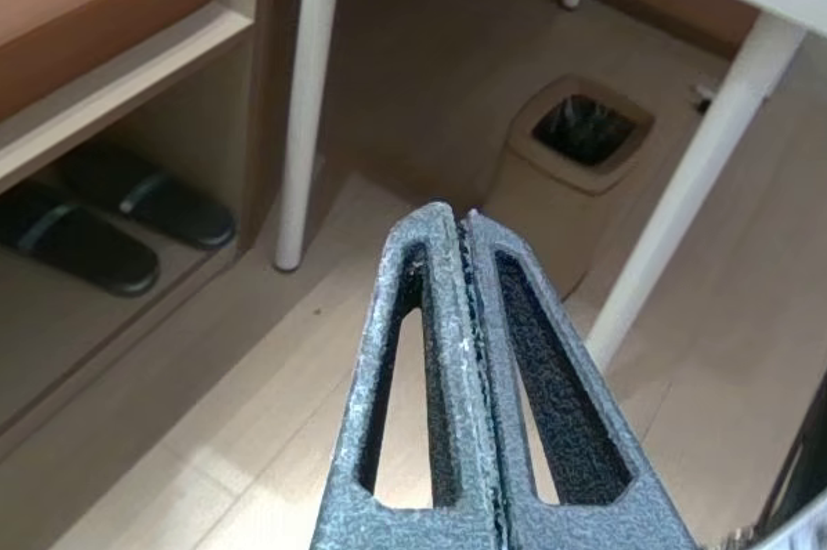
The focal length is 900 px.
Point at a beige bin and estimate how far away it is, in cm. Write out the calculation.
Pixel: (578, 130)
Edges: (502, 154), (612, 203)
Apparent size = √((612 − 502)² + (203 − 154)²) = 120 px
Actual size ≈ 16.2 cm
Distance from the camera = focal length × actual size / apparent size = 900 × 16.2 / 120 = 121.5 cm
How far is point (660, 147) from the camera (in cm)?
171.4
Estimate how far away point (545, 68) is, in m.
1.805
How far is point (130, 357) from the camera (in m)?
1.204
